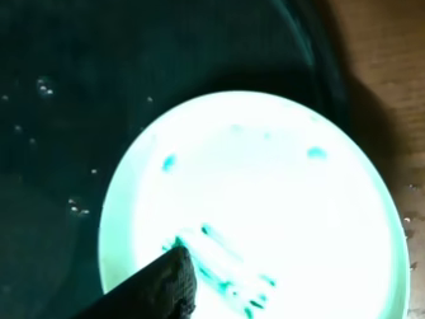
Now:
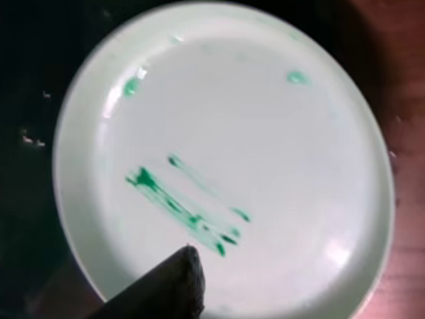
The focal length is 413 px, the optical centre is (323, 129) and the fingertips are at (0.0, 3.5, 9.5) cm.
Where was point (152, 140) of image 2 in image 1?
[186, 210]
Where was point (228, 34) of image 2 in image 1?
[256, 118]
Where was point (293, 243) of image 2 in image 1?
[317, 306]
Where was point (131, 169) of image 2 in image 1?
[167, 238]
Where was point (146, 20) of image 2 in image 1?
[186, 107]
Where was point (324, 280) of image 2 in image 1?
out of view
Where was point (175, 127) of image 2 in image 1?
[208, 199]
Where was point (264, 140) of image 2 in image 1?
[288, 209]
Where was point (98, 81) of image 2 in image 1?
[142, 158]
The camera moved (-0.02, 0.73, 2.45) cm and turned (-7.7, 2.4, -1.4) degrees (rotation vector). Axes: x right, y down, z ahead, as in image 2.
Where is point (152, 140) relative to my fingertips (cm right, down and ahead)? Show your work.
Same point in image 1: (186, 210)
Lens distortion: small
With the camera's turn undone = (186, 210) rotated by (7.7, -2.4, 1.4) degrees = (168, 151)
Disparity in x = 168 - 152 = 16 px
Pixels from centre = 168 - 323 = -155 px
Depth = (focal length · move right - pixels from centre · move ahead) / disparity = (413 · (-0.02) - (-155) · 2.45) / 16 = (-8.26 - (-379.75)) / 16 = 371.49 / 16 = 23.2 cm
Right of the camera = (x - centre x) · depth / focal length = (152 - 323) · 23.2 / 413 = -9.6 cm
Down from the camera = (y - centre y) · depth / focal length = (140 - 129) · 23.2 / 413 = 0.6 cm
From the fingertips = (right, down, depth) - fingertips = (-9.6, 0.6, 23.2) - (0.0, 3.5, 9.5) = (-9.6, -2.9, 13.7) cm
Between the fingers? no
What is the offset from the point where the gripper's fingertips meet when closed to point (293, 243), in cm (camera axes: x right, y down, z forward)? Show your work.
Same point in image 1: (317, 306)
Lens distortion: small
With the camera's turn undone = (317, 306) rotated by (7.7, -2.4, 1.4) degrees = (297, 243)
Disparity in x = 297 - 293 = 4 px, too small to triangulate
Estimated depth ≈ 21.7 cm
Right of the camera = (x - centre x) · depth / focal length = (293 - 323) · 21.7 / 413 = -1.6 cm
Down from the camera = (y - centre y) · depth / focal length = (243 - 129) · 21.7 / 413 = 6.0 cm
From the fingertips = (right, down, depth) - fingertips = (-1.6, 6.0, 21.7) - (0.0, 3.5, 9.5) = (-1.6, 2.5, 12.2) cm
Between the fingers? no
